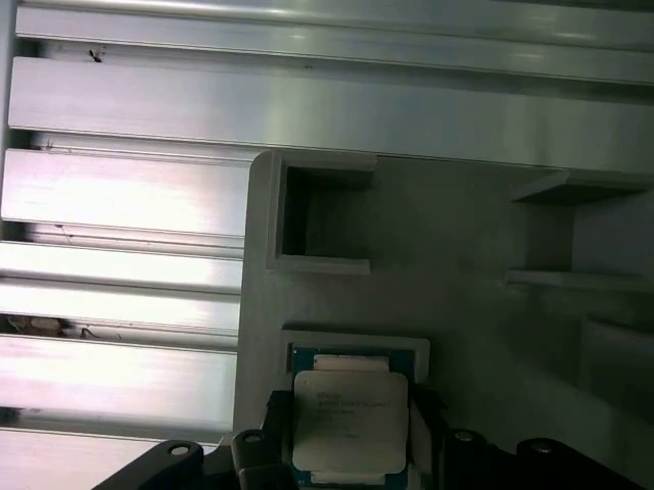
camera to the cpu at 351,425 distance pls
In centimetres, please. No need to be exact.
Roughly 15 centimetres
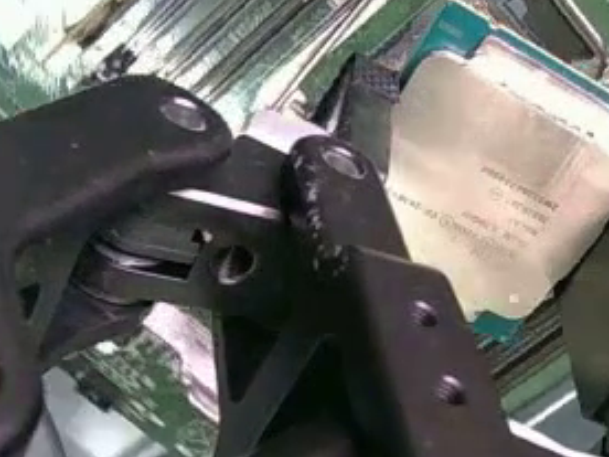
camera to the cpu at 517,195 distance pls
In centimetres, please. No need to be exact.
Roughly 15 centimetres
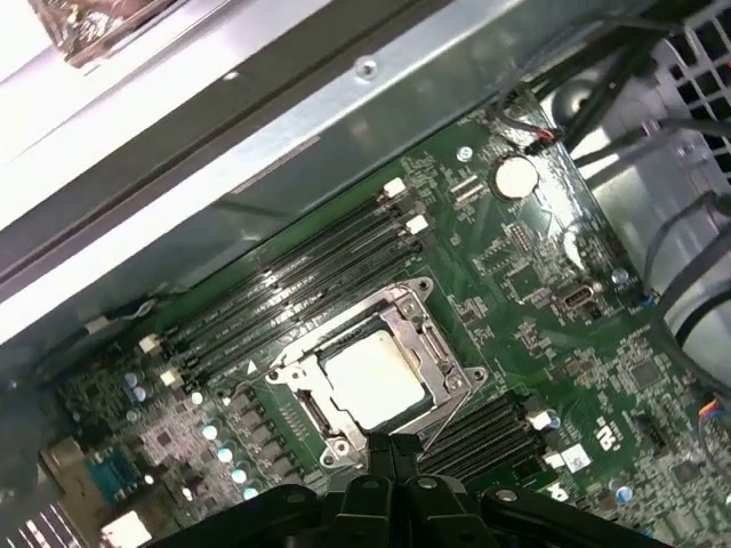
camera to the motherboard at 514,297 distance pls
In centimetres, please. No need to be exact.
Roughly 24 centimetres
